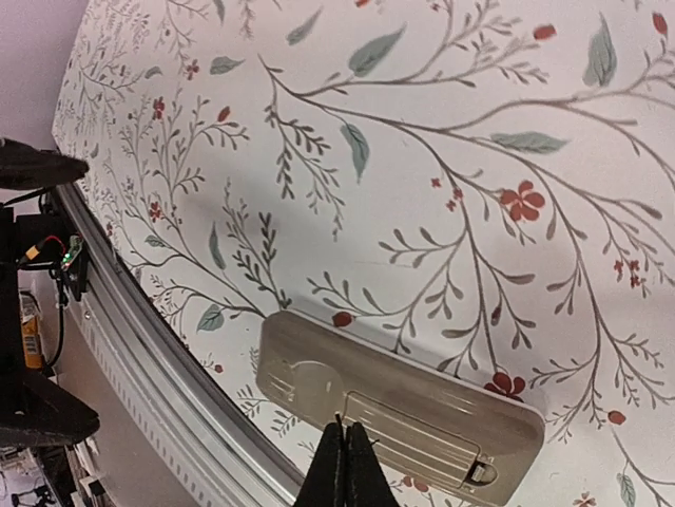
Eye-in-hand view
farther from camera: the spot at <594, 47> or the spot at <84, 156>?
the spot at <84, 156>
Distance of the spot at <270, 69> from the lens, in m?
roughly 0.171 m
Could you tell me how far apart the spot at <539, 367> and the spot at <128, 149> really are, in m?
roughly 0.317 m
